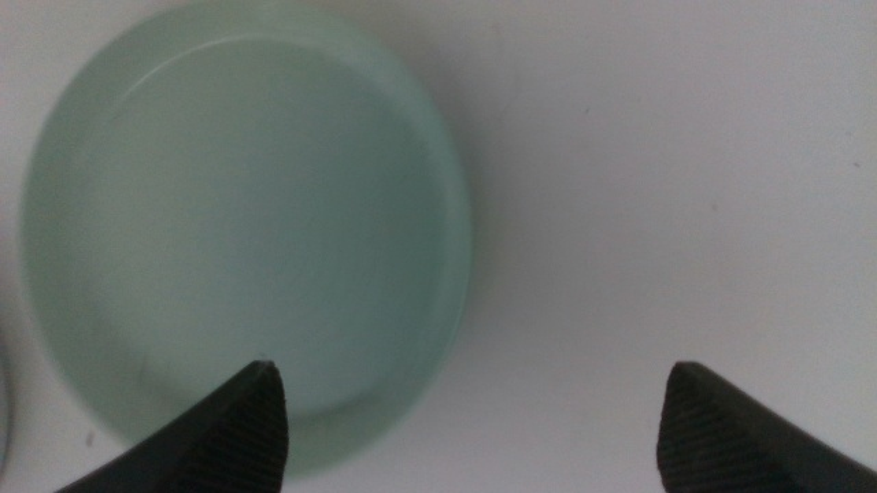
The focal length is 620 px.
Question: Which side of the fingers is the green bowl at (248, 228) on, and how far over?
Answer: left: 8.9 centimeters

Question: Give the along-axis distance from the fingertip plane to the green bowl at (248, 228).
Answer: 15.2 centimeters

